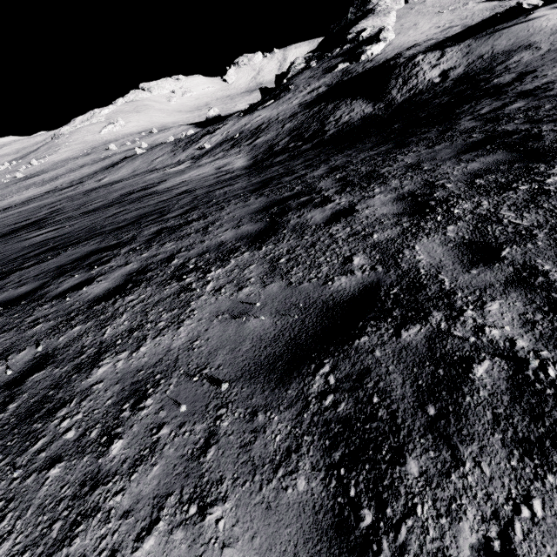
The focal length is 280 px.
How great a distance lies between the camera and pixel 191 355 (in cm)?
216

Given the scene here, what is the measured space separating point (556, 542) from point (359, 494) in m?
0.61

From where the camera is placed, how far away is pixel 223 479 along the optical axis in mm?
1316

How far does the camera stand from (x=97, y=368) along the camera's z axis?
2311 millimetres

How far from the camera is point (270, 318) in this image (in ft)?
7.59

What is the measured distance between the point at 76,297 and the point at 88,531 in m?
3.38

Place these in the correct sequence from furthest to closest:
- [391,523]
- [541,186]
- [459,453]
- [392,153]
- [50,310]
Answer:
[392,153], [50,310], [541,186], [459,453], [391,523]

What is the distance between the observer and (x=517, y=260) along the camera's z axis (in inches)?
84.1

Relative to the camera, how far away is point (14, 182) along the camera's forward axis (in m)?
67.0

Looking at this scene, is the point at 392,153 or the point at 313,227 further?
the point at 392,153

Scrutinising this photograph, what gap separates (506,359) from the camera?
57.5 inches

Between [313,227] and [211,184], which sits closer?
[313,227]

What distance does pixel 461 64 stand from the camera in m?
18.5

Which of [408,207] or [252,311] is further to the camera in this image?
[408,207]

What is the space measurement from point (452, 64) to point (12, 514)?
1062 inches

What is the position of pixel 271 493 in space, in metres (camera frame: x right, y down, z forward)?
(-0.03, 0.94, 1.21)

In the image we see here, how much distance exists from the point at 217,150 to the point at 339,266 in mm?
30663

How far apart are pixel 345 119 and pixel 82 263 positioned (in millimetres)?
19539

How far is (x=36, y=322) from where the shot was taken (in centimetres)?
346

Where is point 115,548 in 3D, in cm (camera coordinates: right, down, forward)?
(-69, 115, 118)

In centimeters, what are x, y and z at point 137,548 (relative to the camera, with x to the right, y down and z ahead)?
(-59, 113, 117)

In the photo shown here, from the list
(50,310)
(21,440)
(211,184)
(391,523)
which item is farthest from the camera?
(211,184)

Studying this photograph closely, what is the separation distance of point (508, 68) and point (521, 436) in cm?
2088
